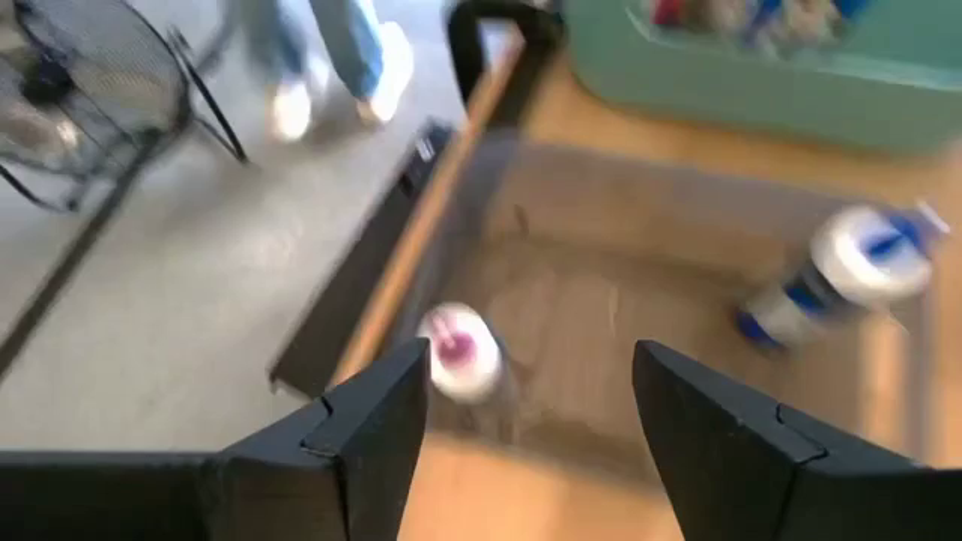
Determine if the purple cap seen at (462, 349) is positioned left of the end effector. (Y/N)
Y
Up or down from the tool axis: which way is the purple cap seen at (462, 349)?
down
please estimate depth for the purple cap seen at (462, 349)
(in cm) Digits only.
17.3
